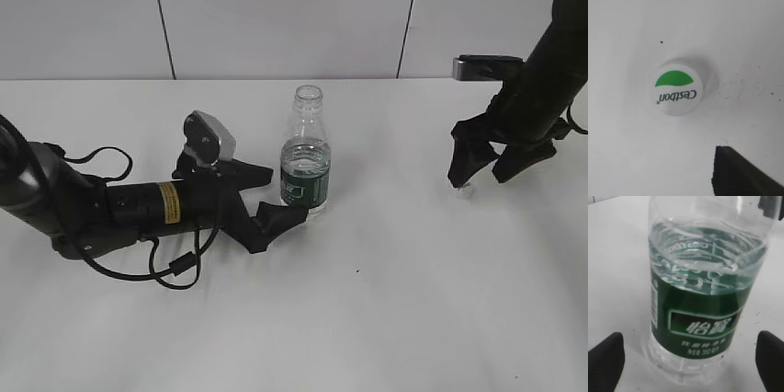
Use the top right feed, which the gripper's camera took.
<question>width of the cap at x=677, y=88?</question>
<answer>2.9 centimetres</answer>
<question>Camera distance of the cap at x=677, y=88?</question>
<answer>14.7 centimetres</answer>
